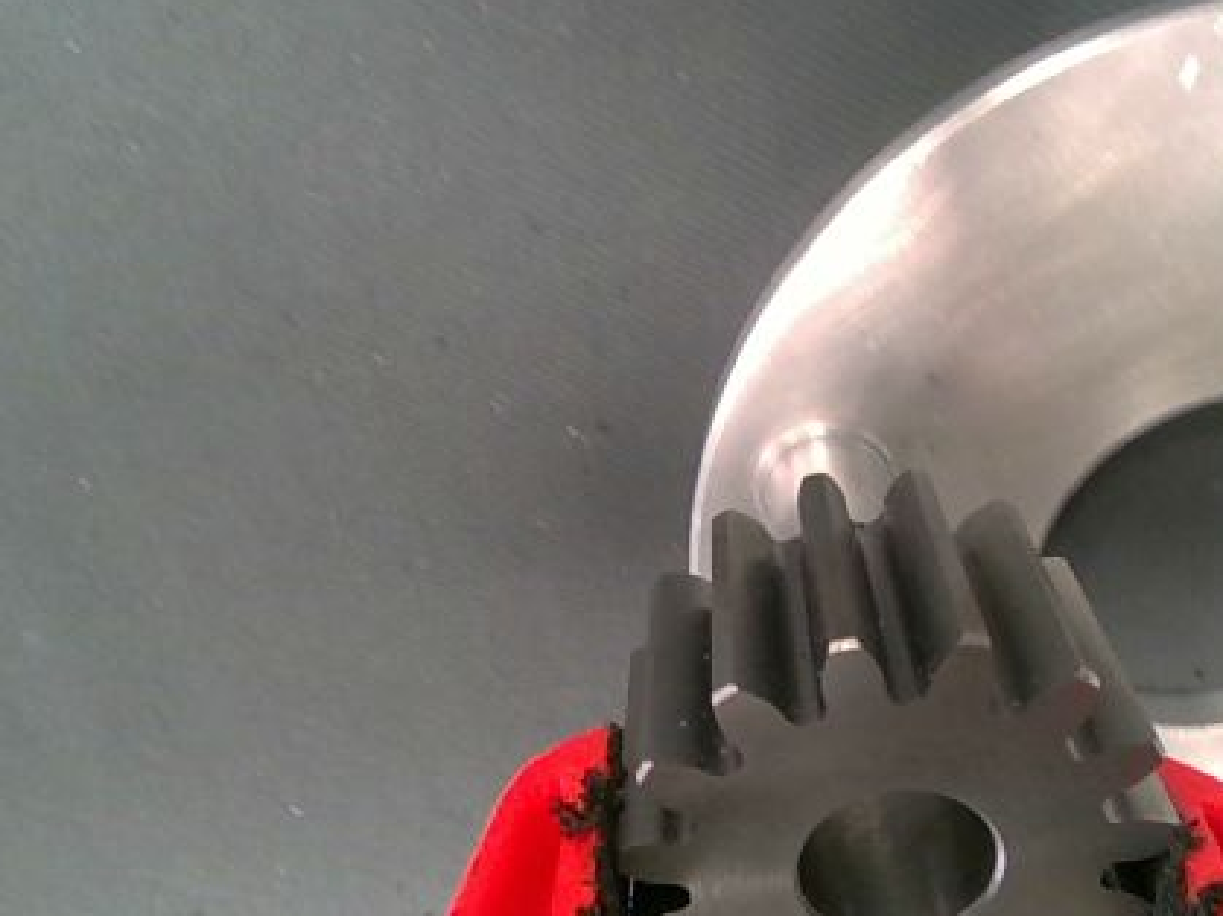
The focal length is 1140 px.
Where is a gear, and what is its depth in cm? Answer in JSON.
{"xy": [894, 757], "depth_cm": 7.9}
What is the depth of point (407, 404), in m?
0.138
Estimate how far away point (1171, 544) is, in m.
0.149
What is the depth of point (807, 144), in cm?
12.5
